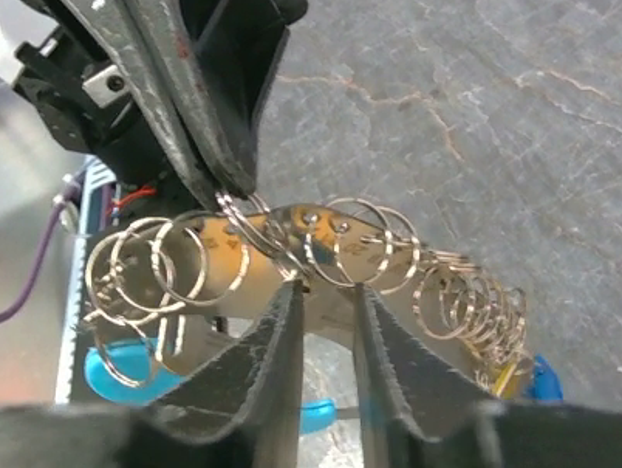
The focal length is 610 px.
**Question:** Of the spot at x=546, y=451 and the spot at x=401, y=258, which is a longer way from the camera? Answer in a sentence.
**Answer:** Looking at the spot at x=546, y=451 and the spot at x=401, y=258, the one further back is the spot at x=401, y=258.

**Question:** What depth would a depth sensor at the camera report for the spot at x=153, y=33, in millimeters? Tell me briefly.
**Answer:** The spot at x=153, y=33 sits 132 mm from the camera.

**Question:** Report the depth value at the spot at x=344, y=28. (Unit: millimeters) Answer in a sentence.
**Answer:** The camera sees the spot at x=344, y=28 at a depth of 535 mm.

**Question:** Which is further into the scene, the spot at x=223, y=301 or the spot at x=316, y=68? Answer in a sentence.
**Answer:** Of the spot at x=223, y=301 and the spot at x=316, y=68, the one farther from the camera is the spot at x=316, y=68.

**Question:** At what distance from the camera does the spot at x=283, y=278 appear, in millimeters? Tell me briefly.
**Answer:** The spot at x=283, y=278 sits 151 mm from the camera.

